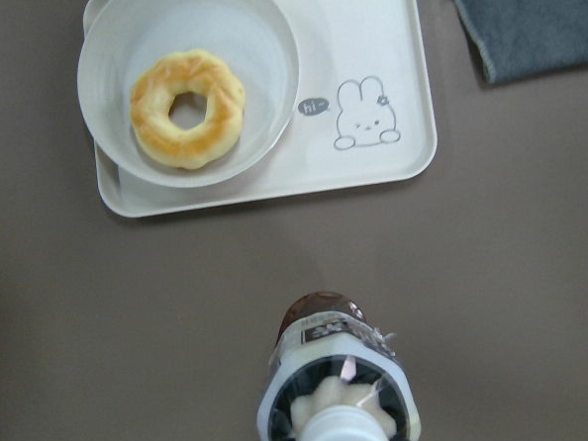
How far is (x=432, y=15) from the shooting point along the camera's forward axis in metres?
0.42

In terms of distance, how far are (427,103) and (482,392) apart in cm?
25.7

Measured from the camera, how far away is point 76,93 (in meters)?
0.44

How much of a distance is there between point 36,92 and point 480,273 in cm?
44.7

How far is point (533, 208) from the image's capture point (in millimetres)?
398

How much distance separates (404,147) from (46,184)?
336mm

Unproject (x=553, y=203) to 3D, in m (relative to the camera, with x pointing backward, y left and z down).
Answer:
(-0.397, -0.228, -0.015)

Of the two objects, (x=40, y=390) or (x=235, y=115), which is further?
(x=40, y=390)

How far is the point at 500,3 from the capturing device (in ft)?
1.33

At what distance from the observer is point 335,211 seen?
41.2 centimetres

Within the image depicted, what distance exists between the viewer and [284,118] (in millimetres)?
405

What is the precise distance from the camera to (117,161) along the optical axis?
1.315 ft

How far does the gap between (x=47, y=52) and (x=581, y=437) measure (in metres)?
0.60

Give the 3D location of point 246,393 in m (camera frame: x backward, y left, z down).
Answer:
(-0.408, 0.042, 0.153)

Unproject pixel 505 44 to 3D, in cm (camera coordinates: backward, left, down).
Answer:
(-40.0, -18.7, -15.7)

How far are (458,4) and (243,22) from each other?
0.652 feet

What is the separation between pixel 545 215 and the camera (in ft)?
1.30

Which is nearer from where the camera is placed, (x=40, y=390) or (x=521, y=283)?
(x=521, y=283)

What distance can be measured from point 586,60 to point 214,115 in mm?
331

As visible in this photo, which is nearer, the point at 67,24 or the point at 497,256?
the point at 497,256

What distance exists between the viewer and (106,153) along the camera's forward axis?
402 millimetres
